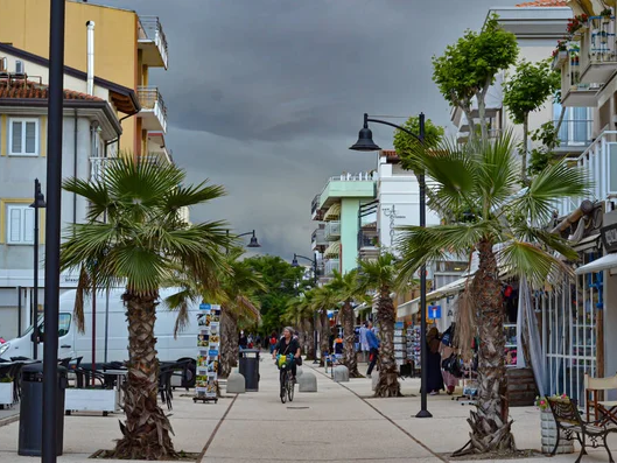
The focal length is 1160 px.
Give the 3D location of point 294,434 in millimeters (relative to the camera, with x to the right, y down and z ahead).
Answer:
(-235, 3402, 19517)

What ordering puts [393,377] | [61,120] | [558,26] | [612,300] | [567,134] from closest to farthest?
1. [61,120]
2. [612,300]
3. [393,377]
4. [567,134]
5. [558,26]

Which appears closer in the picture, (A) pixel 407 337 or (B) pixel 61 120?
(B) pixel 61 120

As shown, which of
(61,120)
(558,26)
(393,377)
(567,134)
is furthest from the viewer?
(558,26)

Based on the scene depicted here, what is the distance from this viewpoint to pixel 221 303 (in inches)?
1381

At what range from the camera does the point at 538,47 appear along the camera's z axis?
4824cm

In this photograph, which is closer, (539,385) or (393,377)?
(539,385)

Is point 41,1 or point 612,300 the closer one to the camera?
point 612,300

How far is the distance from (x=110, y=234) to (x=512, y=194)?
5785mm

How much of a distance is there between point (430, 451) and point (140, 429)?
406 centimetres

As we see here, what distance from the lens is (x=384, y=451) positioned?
16448 millimetres

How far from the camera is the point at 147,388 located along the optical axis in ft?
50.3

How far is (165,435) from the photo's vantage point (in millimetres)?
15399

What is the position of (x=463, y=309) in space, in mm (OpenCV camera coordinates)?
(2332, 1175, 17490)

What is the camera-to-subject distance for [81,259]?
1537cm

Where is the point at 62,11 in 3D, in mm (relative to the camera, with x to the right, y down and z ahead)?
(-1756, -1573, 8313)

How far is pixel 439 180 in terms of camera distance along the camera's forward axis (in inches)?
641

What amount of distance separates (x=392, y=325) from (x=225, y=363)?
10.2m

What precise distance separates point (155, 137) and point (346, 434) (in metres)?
49.3

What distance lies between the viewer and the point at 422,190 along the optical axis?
21.7m

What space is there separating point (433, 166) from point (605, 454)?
14.7ft

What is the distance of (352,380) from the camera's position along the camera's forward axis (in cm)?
4234

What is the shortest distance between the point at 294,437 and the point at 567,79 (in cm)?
1693
